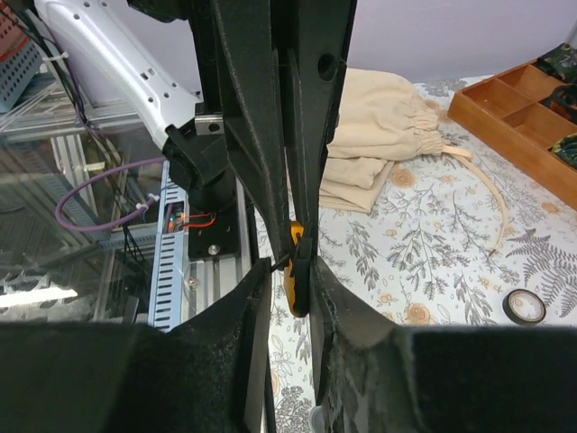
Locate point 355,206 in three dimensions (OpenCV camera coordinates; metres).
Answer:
(0.091, -0.021, 0.506)

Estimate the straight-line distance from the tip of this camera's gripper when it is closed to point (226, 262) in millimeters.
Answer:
335

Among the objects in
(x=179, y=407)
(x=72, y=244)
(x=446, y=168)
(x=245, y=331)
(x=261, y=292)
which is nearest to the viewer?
(x=179, y=407)

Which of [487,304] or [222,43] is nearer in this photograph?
[222,43]

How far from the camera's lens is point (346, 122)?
570 millimetres

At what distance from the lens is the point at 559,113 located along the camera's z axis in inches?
21.87

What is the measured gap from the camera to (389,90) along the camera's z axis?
0.603m

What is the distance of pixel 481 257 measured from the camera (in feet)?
1.502

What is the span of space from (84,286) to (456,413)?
526 millimetres

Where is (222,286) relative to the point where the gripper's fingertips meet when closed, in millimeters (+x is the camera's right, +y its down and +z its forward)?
(-88, 65, 301)

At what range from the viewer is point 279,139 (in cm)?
14.0

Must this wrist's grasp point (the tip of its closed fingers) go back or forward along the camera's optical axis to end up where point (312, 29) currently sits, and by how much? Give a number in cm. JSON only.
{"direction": "back", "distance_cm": 1.8}

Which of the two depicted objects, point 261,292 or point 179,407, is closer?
point 179,407

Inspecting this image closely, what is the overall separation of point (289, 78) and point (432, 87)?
64.3 cm

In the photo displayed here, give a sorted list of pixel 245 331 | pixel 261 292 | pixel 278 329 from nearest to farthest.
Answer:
pixel 245 331 → pixel 261 292 → pixel 278 329

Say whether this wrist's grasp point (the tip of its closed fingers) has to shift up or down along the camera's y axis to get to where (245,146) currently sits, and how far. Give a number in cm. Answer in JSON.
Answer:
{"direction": "up", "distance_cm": 5.3}

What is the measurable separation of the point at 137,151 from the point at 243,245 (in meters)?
0.307

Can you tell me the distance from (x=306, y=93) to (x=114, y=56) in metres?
0.338

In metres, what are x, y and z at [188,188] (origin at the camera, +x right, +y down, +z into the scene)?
(-0.128, -0.039, 0.438)

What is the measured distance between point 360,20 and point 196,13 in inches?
23.07

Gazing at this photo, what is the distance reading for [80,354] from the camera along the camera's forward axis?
3.3 cm

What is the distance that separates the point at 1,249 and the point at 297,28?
0.578 metres

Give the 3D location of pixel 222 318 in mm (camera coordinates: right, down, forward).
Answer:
(-16, 23, 82)

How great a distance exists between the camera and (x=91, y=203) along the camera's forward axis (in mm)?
549

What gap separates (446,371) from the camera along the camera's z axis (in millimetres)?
31

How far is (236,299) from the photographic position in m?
0.096

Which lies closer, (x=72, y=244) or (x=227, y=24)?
(x=227, y=24)
